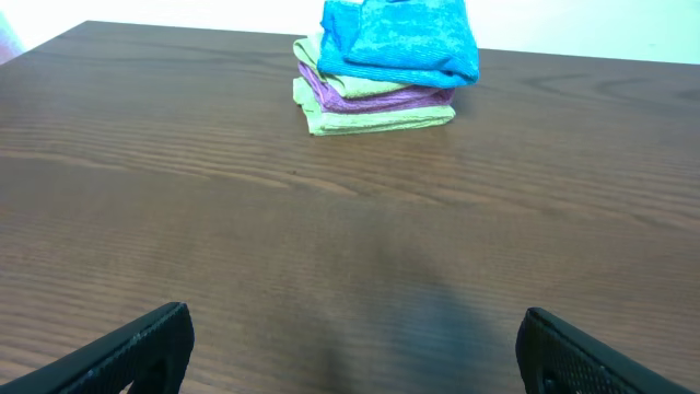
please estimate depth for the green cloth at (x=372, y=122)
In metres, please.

~0.368 m

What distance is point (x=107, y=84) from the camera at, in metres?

~0.443 m

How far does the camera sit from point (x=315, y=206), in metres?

~0.304 m

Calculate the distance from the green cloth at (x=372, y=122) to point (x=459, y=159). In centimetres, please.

~9.6 cm

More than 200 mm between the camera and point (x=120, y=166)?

yep

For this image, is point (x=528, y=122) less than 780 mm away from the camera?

yep

